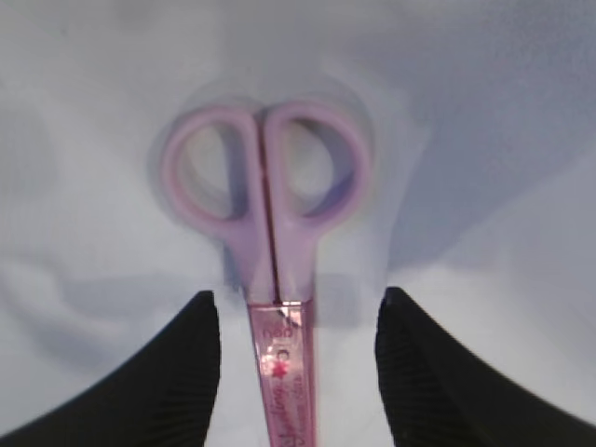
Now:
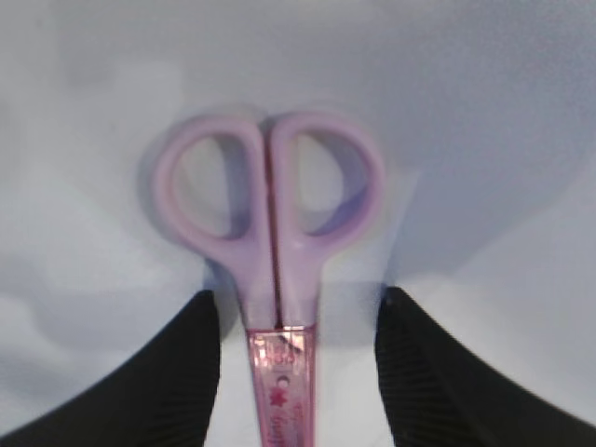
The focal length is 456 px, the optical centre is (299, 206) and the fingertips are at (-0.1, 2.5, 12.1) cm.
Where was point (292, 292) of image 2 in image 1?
[288, 269]
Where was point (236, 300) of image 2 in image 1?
[237, 276]
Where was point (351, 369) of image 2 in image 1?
[348, 346]
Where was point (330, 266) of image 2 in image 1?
[323, 245]
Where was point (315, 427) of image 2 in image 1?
[315, 410]
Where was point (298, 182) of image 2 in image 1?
[291, 168]
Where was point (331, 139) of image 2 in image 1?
[319, 127]
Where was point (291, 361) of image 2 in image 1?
[289, 335]
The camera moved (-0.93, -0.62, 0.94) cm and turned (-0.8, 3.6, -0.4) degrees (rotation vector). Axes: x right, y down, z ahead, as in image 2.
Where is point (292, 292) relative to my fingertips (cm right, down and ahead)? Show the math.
Same point in image 1: (288, 269)
Lens distortion: small
Without the rotation = (288, 269) rotated by (0.8, -3.6, 0.4) degrees = (259, 263)
Shift in x = 259 − 292 = -33 px
Pixels from centre = 259 − 299 = -40 px
Depth = (focal length × move right − pixels from centre × move ahead) / shift = (456 × (-0.93) − (-40) × 0.94) / (-33) = (-424.08 − (-37.6)) / (-33) = -386.48 / (-33) = 11.7 cm
Right of the camera = (x − centre x) × depth / focal length = (292 − 299) × 11.7 / 456 = -0.2 cm
Down from the camera = (y − centre y) × depth / focal length = (292 − 206) × 11.7 / 456 = 2.2 cm
Offset = (right, down, depth) − fingertips = (-0.2, 2.2, 11.7) − (-0.1, 2.5, 12.1) = (-0.1, -0.3, -0.4) cm
Would the fingertips close on that exact spot? yes
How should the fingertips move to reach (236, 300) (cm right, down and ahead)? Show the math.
Same point in image 1: (237, 276)
Lens distortion: small
Without the rotation = (237, 276) rotated by (0.8, -3.6, 0.4) degrees = (207, 270)
Shift in y = 270 − 300 = -30 px
Pixels from centre = 270 − 206 = 64 px
Depth = (focal length × move down − pixels from centre × move ahead) / shift = (456 × (-0.62) − 64 × 0.94) / (-30) = (-282.72 − 60.16) / (-30) = -342.88 / (-30) = 11.4 cm
Right of the camera = (x − centre x) × depth / focal length = (236 − 299) × 11.4 / 456 = -1.6 cm
Down from the camera = (y − centre y) × depth / focal length = (300 − 206) × 11.4 / 456 = 2.4 cm
Offset = (right, down, depth) − fingertips = (-1.6, 2.4, 11.4) − (-0.1, 2.5, 12.1) = (-1.5, -0.1, -0.7) cm
Would the fingertips close on that exact spot? yes
